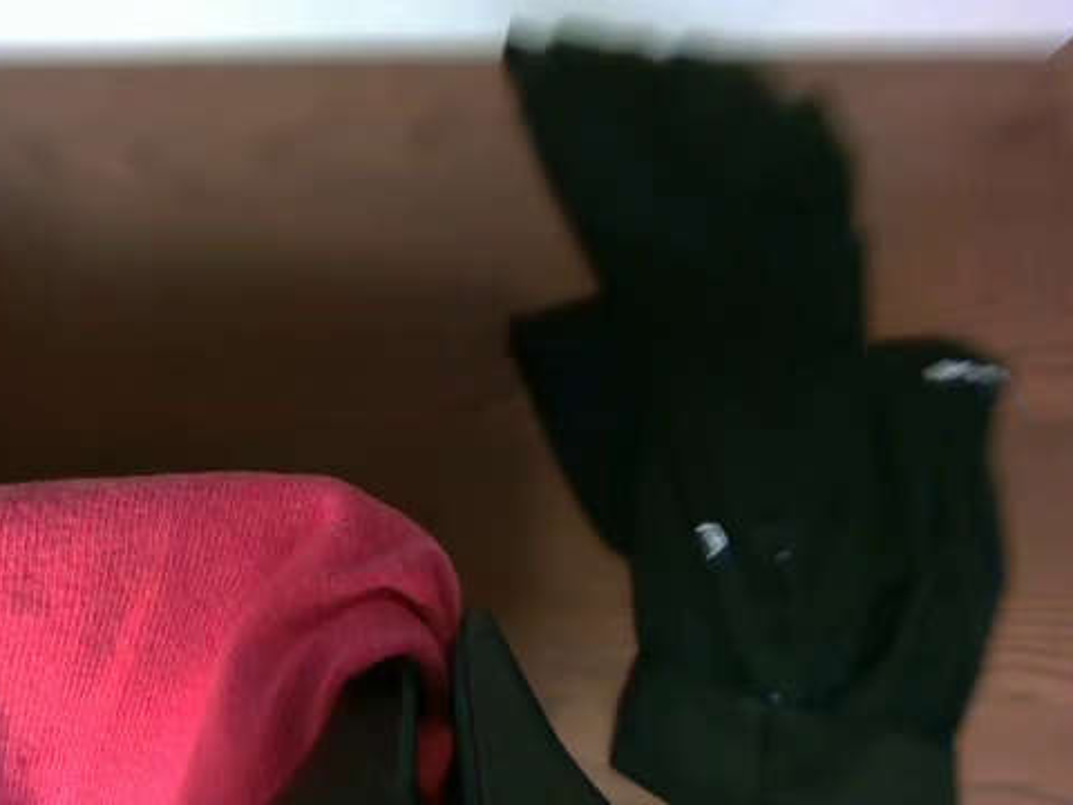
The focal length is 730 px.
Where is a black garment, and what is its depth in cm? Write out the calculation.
Position in the image: (767, 446)
Opposite edges: (545, 429), (988, 422)
Size in pixels = sqrt((988 - 545)^2 + (429 - 422)^2) = 443 px
Physical size ≈ 30.5 cm
Distance from the camera = focal length * physical size / size in pixels = 730 * 30.5 / 443 = 50.3 cm
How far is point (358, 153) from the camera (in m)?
0.60
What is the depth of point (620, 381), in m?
0.53
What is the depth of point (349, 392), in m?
0.54
